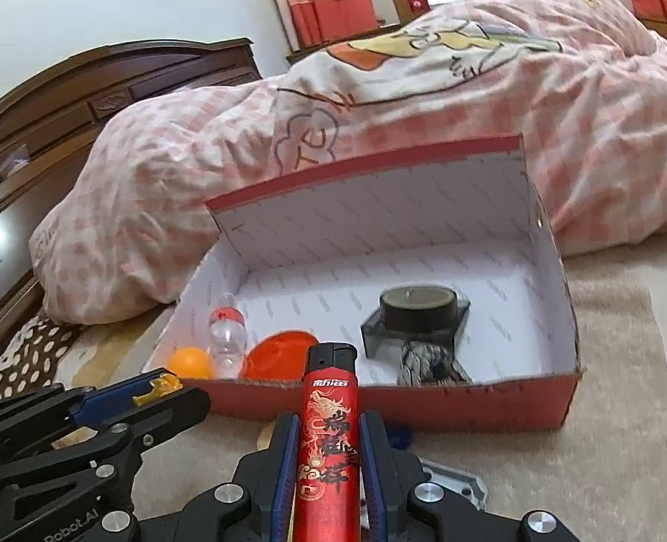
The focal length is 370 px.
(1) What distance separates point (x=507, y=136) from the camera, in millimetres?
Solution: About 224 mm from the camera.
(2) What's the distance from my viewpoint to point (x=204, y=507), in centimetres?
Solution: 7 cm or so.
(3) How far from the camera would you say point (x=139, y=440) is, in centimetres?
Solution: Estimated at 12 cm.
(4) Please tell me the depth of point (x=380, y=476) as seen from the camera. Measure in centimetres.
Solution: 8 cm, roughly.
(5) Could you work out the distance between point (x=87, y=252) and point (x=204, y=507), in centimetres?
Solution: That's roughly 48 cm.
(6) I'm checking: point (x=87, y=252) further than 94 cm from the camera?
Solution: No
